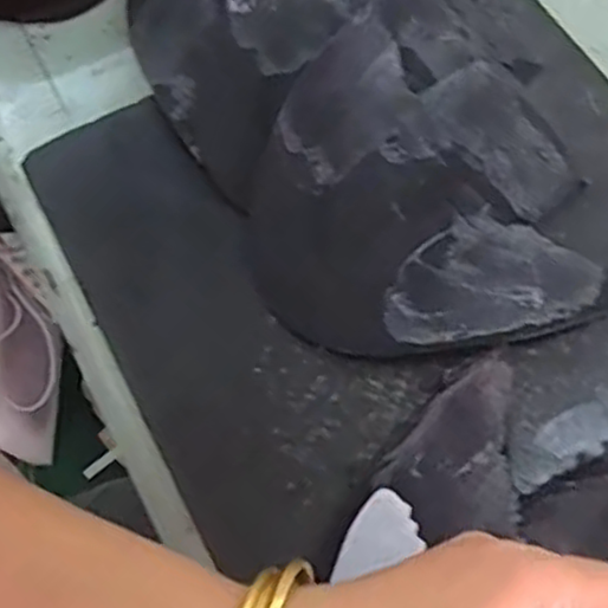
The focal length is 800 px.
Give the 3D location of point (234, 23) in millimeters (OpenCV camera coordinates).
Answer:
(-37, -149, 410)

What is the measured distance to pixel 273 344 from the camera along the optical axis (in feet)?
1.22

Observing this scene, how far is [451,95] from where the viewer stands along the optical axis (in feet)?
1.34

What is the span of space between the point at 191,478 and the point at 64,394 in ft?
1.61

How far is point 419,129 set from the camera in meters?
0.40

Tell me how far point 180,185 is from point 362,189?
0.09 m

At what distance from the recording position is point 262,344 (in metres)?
0.37

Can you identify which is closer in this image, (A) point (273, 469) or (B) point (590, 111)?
(A) point (273, 469)

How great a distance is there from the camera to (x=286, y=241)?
0.38 meters

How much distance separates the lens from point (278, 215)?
0.39 meters

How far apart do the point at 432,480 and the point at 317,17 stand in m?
0.24

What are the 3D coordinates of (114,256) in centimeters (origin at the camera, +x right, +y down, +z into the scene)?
(-9.0, -2.3, 37.7)

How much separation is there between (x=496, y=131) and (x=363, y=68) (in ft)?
0.25

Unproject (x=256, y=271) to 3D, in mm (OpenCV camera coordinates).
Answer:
(-23, -16, 380)

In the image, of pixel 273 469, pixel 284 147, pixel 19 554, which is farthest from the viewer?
pixel 284 147

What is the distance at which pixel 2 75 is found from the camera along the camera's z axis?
44.2cm

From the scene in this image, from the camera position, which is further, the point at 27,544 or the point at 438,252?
the point at 438,252

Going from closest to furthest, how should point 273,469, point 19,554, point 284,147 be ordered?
point 19,554, point 273,469, point 284,147

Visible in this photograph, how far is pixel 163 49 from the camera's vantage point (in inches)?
16.42

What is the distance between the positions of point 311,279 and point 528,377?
4.22 inches

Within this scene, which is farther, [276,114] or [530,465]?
[276,114]

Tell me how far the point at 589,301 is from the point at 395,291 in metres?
0.09

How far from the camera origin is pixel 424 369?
373 millimetres
